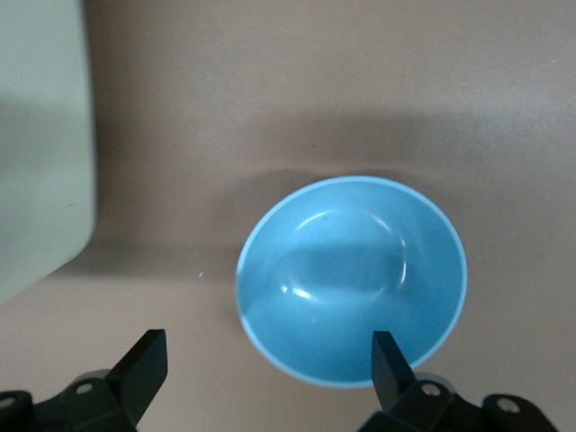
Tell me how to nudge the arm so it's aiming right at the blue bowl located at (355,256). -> right 5.5 centimetres / up 2.9 centimetres
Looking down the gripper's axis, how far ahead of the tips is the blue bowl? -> 8.4 centimetres
